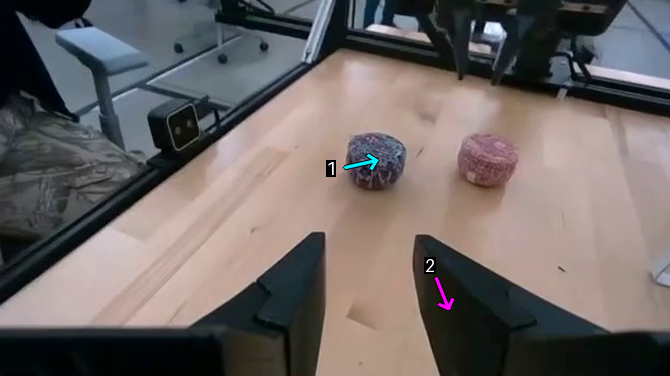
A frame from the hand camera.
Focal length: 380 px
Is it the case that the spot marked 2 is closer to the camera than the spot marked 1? Yep.
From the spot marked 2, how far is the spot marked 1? 30.4 centimetres.
